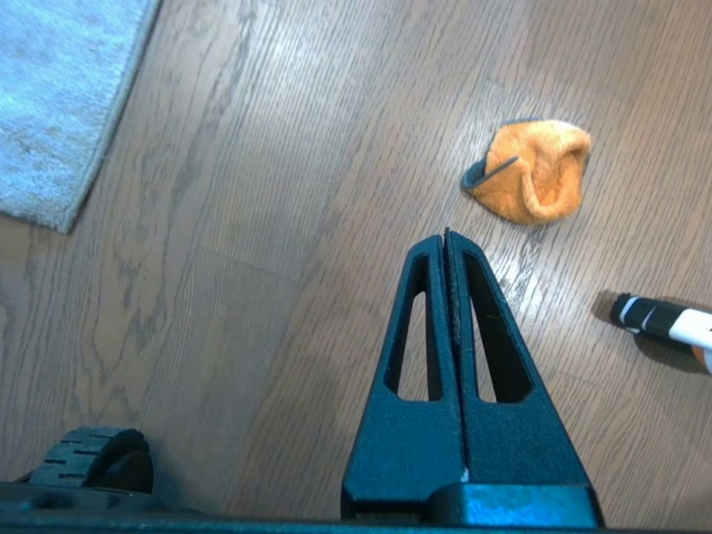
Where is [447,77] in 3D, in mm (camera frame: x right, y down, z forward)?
(108, -223, 553)

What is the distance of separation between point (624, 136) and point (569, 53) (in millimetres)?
118

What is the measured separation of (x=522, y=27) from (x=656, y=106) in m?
0.18

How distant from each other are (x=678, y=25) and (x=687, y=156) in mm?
157

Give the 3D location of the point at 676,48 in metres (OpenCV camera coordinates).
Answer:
(0.380, -0.260, 0.526)

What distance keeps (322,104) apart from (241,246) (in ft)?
0.63

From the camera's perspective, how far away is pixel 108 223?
59.9cm

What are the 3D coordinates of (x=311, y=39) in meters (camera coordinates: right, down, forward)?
(-0.052, -0.269, 0.572)

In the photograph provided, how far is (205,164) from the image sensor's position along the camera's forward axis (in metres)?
0.59

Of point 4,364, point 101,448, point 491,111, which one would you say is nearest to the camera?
point 101,448

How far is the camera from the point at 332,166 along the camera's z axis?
567 millimetres

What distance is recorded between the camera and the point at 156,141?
59.3 cm

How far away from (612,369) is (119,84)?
2.198ft

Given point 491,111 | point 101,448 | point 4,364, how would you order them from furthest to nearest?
point 4,364 → point 491,111 → point 101,448

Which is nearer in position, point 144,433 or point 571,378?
point 571,378

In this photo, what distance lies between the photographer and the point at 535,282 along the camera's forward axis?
536 millimetres

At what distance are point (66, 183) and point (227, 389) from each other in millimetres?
307

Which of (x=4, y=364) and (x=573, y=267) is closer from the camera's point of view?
(x=573, y=267)

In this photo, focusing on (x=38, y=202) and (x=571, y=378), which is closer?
(x=571, y=378)

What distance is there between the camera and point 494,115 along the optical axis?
0.55 m

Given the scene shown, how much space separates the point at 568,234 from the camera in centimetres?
53.3

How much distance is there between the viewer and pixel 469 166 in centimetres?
54.7

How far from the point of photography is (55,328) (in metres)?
0.60
